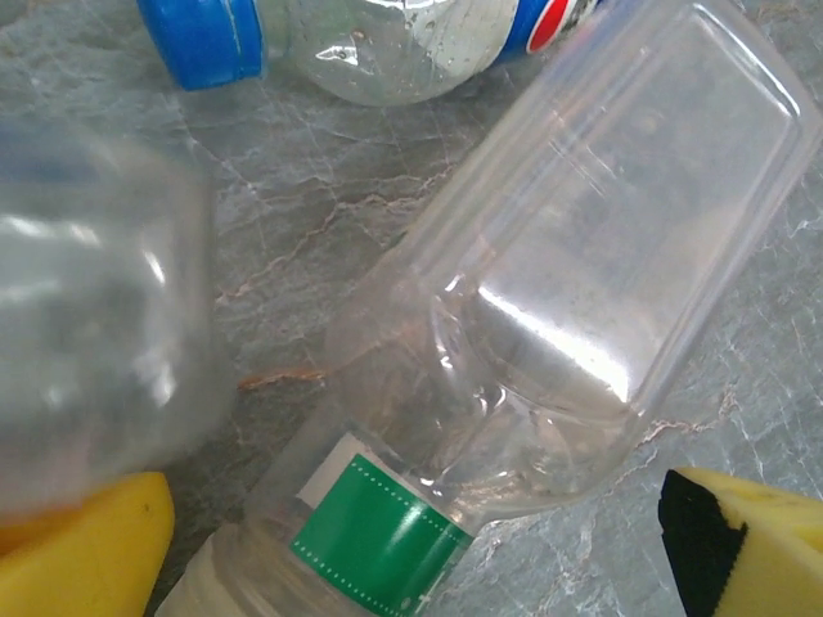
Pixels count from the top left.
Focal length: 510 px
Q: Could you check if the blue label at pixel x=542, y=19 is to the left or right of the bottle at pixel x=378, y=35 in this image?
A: right
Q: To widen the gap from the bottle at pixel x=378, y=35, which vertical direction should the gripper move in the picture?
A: down
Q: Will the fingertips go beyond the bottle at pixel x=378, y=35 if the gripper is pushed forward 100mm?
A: yes
